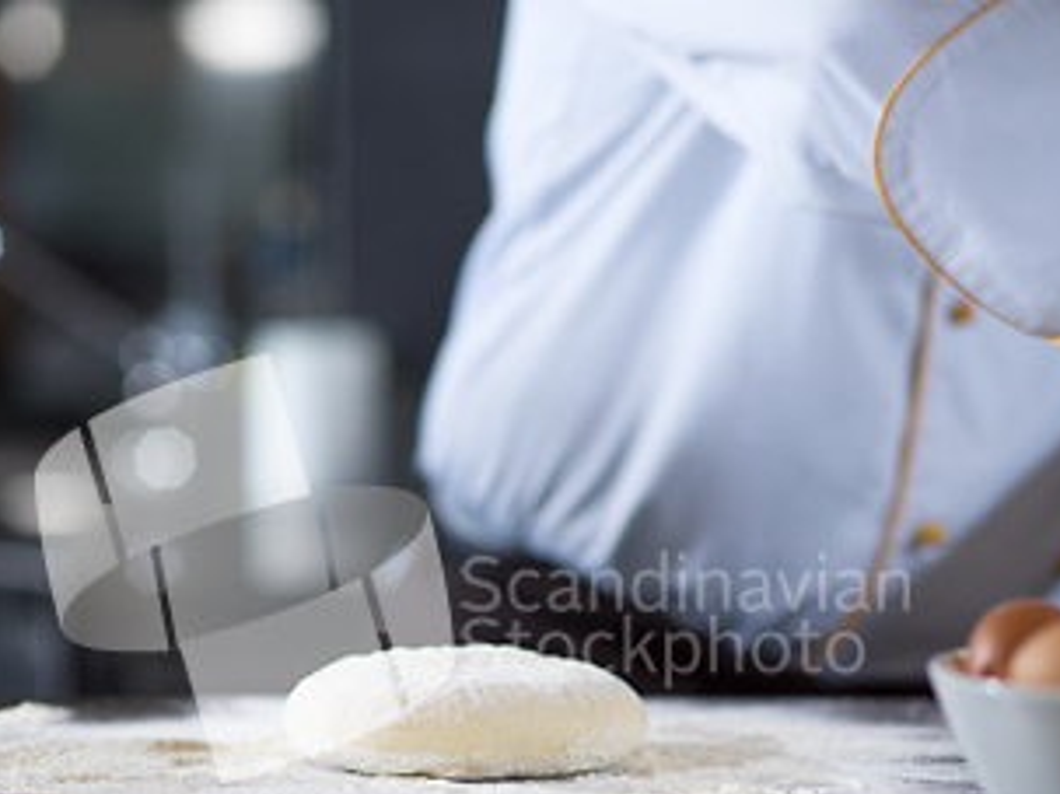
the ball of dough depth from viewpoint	88.6 cm
